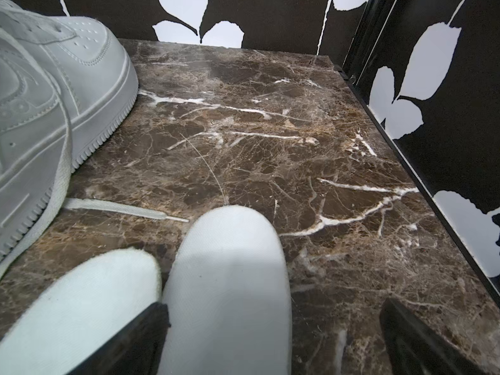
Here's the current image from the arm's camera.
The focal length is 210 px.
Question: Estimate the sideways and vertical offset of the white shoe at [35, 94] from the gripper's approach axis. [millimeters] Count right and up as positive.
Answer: -160, 78

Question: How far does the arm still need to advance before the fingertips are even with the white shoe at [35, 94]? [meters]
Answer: 0.092

